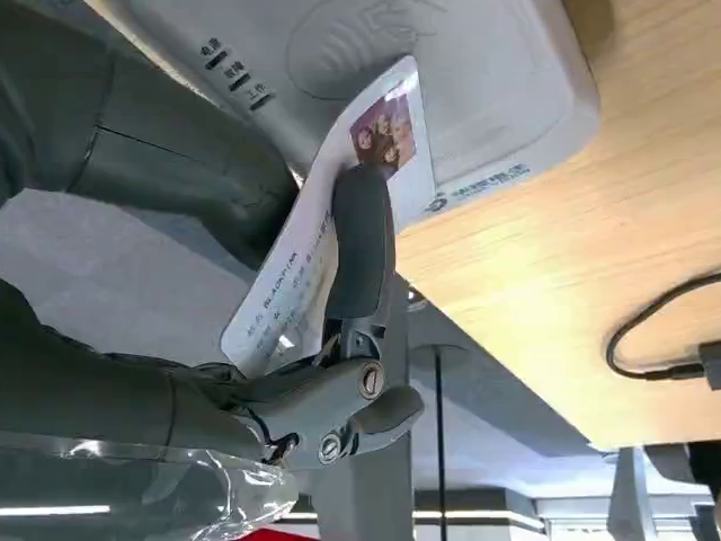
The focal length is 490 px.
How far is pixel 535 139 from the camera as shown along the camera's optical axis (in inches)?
5.42

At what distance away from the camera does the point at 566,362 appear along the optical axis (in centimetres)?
32.2

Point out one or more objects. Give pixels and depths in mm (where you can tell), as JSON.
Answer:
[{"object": "white sensor", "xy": [428, 78], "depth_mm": 123}, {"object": "white card", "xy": [301, 242]}]

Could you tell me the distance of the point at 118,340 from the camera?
221.8cm

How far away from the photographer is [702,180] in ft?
0.635

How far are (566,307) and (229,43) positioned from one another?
0.221m

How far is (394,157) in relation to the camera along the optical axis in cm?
13.8

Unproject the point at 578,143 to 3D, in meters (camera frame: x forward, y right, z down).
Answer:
(0.140, 0.060, -0.035)

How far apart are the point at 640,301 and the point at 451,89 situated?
0.633 ft

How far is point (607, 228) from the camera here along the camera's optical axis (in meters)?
0.217

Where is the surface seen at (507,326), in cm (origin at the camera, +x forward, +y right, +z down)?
(28.8, 8.4, 3.2)

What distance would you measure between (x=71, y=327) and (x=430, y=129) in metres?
2.413

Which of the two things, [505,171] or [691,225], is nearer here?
[505,171]

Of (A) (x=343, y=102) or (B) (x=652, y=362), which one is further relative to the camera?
(B) (x=652, y=362)

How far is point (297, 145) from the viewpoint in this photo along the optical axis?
0.141 m

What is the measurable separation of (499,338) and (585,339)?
1.92 inches

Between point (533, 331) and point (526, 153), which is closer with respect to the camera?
point (526, 153)

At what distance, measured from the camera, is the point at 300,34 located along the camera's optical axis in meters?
0.115
